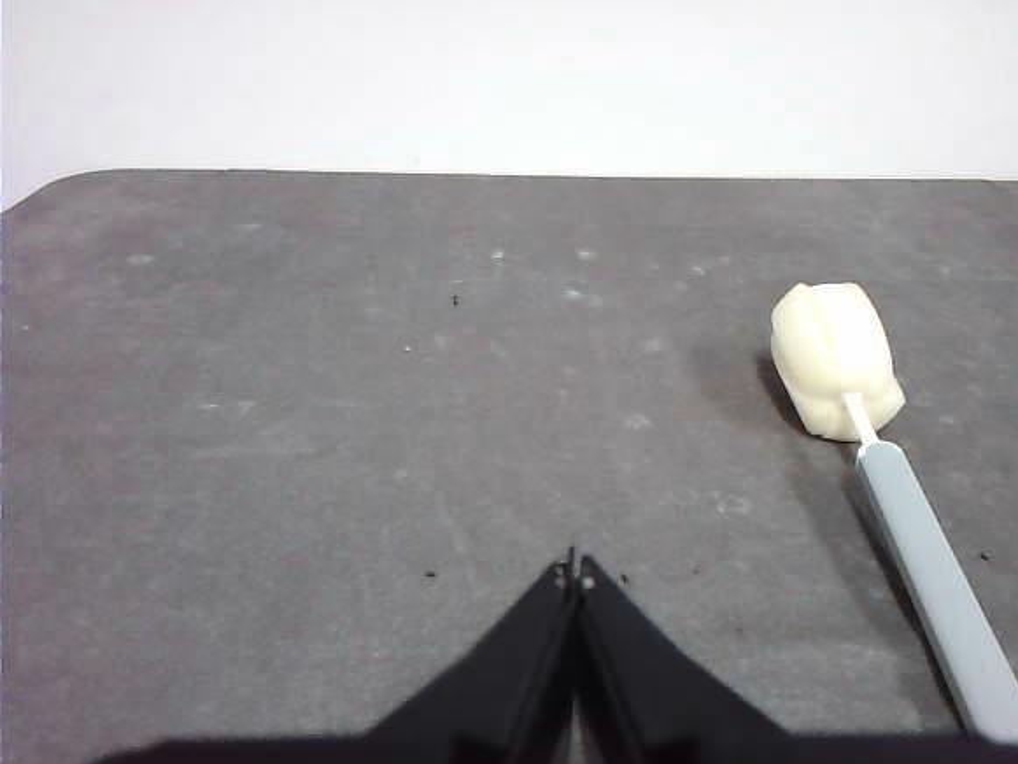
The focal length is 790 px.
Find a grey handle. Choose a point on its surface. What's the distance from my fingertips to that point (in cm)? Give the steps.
Where the fingertips would meet: pixel (580, 612), depth ~ 12.3 cm
Grey handle: pixel (990, 700), depth ~ 24.3 cm
Forward = object depth - fingertip depth = 24.3 - 12.3 = 12.0 cm
Right of the fingertips ~ 12.6 cm
Down from the fingertips ~ 5.5 cm
Straight-line distance = sqrt(forward**2 + right**2 + down**2) = sqrt(12.0**2 + 12.6**2 + 5.5**2) = 18.2 cm
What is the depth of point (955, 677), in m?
0.254
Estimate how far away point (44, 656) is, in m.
0.259
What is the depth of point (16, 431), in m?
0.363
